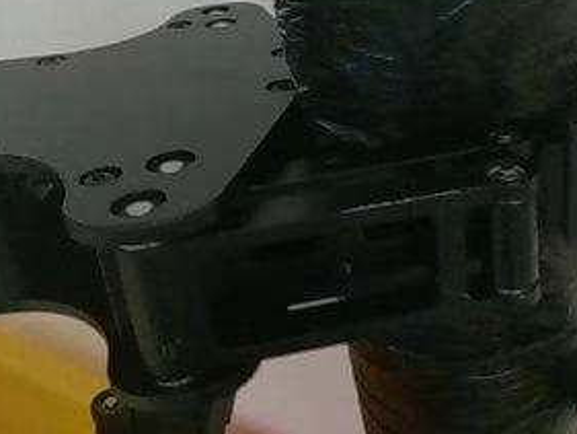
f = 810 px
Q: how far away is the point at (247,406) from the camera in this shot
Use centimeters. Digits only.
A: 37.9
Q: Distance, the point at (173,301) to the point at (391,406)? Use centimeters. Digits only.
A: 7.5
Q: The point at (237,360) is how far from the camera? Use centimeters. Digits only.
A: 9.8
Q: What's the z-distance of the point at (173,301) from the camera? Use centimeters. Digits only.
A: 9.2
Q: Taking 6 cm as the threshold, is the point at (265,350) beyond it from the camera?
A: yes
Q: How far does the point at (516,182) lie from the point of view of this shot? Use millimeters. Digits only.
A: 104
